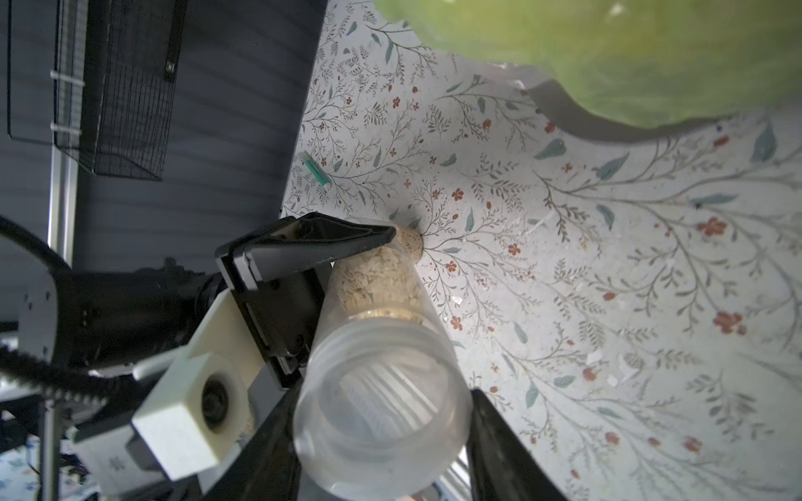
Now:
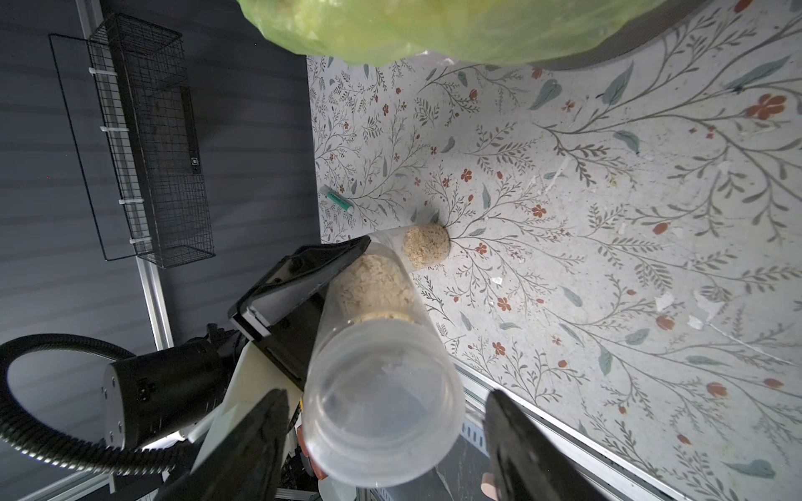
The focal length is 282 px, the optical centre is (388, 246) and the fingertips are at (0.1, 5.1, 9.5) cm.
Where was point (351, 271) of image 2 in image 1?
[364, 257]
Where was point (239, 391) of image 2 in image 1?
[209, 340]
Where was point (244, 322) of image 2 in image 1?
[231, 268]
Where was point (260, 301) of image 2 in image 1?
[259, 251]
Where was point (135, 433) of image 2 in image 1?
[64, 359]
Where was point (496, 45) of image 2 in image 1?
[593, 90]
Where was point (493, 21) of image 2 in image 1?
[606, 66]
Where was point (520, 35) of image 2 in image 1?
[618, 90]
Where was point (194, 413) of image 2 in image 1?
[137, 351]
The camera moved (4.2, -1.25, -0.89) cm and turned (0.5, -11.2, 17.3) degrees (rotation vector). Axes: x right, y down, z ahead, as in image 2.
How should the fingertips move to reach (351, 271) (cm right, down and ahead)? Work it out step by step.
In image 1: (364, 257)
Lens distortion: small
Without the rotation = (364, 257) rotated by (-0.5, 11.2, -17.3) degrees = (423, 258)
Parallax in x = 423 - 351 = 72 px
Pixels from centre = 423 - 388 = 35 px
Depth = (focal length * move right - pixels from centre * move ahead) / parallax = (282 * 4.2 - 35 * (-0.89)) / 72 = (1184.4 - (-31.15)) / 72 = 1215.55 / 72 = 16.9 cm
Right of the camera = (x - centre x) * depth / focal length = (351 - 388) * 16.9 / 282 = -2.2 cm
Down from the camera = (y - centre y) * depth / focal length = (271 - 246) * 16.9 / 282 = 1.5 cm
Offset = (right, down, depth) - fingertips = (-2.2, 1.5, 16.9) - (0.1, 5.1, 9.5) = (-2.3, -3.6, 7.4) cm
Between the fingers? no
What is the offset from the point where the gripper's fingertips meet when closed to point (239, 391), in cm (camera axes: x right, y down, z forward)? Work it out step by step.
In image 1: (209, 340)
Lens distortion: small
Without the rotation = (209, 340) rotated by (-0.5, 11.2, -17.3) degrees = (309, 372)
Parallax in x = 309 - 239 = 70 px
Pixels from centre = 309 - 388 = -79 px
Depth = (focal length * move right - pixels from centre * move ahead) / parallax = (282 * 4.2 - (-79) * (-0.89)) / 70 = (1184.4 - 70.31) / 70 = 1114.09 / 70 = 15.9 cm
Right of the camera ~ -8.4 cm
Down from the camera ~ 7.7 cm
Offset = (right, down, depth) - fingertips = (-8.4, 7.7, 15.9) - (0.1, 5.1, 9.5) = (-8.5, 2.6, 6.4) cm
Between the fingers? no
